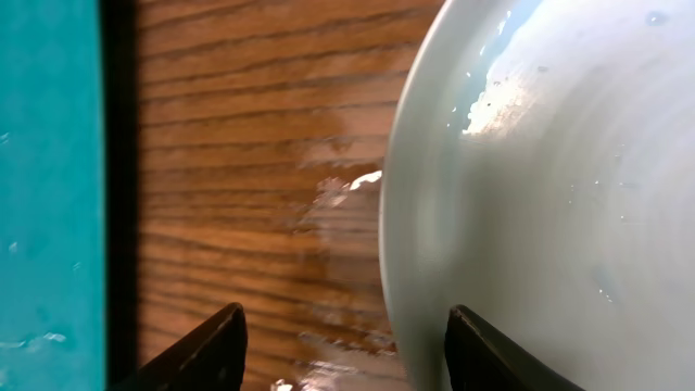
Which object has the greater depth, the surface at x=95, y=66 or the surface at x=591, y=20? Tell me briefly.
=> It's the surface at x=95, y=66.
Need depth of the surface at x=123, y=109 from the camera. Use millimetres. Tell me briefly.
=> Around 132 mm.
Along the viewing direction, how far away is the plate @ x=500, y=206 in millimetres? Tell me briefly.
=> That's 99 mm.
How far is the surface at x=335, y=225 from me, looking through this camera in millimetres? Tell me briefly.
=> Somewhere near 116 mm.
